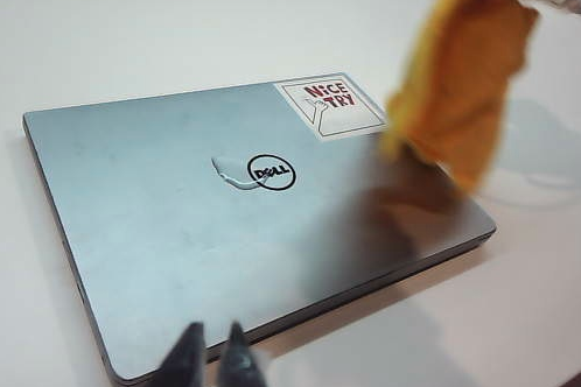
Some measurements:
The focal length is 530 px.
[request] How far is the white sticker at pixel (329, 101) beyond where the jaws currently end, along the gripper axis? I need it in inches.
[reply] approx. 15.9 in
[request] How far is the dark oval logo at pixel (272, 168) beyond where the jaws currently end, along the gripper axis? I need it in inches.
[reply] approx. 11.6 in
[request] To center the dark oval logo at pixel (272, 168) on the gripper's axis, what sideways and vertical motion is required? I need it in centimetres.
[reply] 1.0 cm right, 15.3 cm down
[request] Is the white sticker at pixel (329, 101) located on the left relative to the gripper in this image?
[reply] no
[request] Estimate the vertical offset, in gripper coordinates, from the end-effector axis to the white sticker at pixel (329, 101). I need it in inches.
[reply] 5.8 in down
